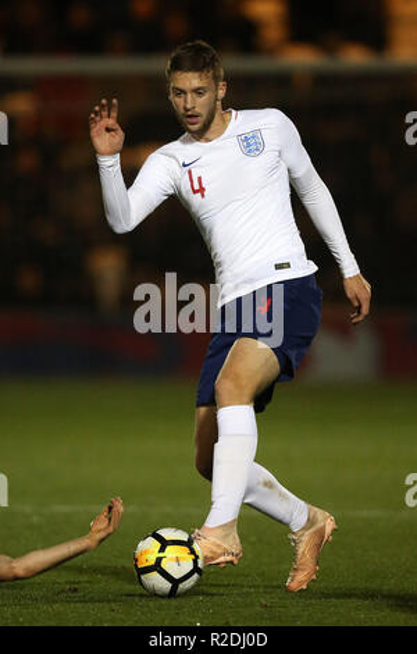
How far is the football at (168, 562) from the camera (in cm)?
896.9
